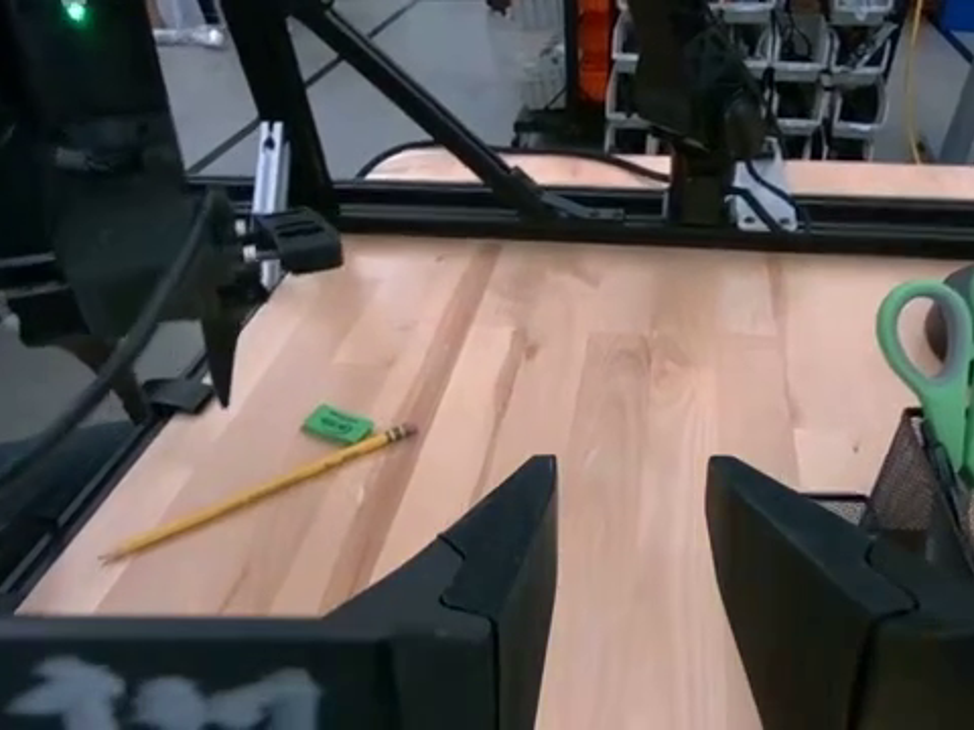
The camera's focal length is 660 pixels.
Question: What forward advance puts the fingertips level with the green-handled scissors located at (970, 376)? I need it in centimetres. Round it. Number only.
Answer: 17

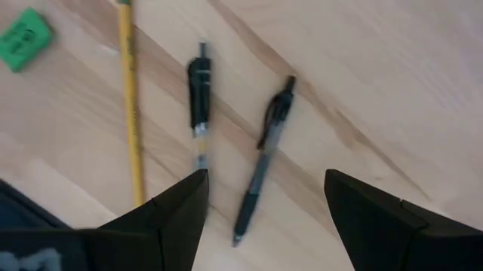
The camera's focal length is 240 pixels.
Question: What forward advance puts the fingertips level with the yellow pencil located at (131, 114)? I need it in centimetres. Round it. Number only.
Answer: 7

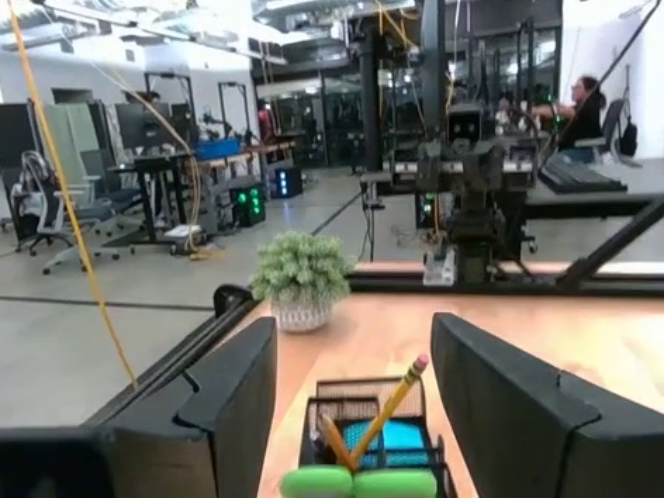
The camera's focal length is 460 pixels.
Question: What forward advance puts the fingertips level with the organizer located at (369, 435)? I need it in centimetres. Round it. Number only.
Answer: 15

